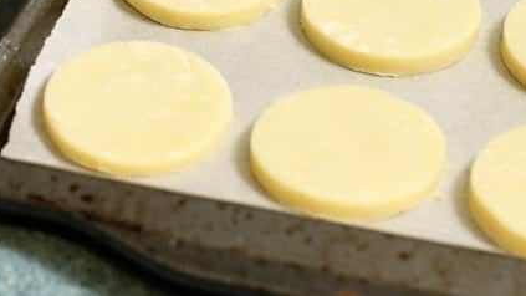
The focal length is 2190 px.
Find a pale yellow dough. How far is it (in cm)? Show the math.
Pixel: (347, 153)
Edges: (250, 146), (444, 161)
Apparent size = √((444 − 250)² + (161 − 146)²) = 195 px
True size ≈ 6.2 cm
Distance from the camera = focal length × true size / apparent size = 2190 × 6.2 / 195 = 69.6 cm
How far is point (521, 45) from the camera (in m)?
0.744
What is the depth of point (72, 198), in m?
0.669
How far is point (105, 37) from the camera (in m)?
0.754
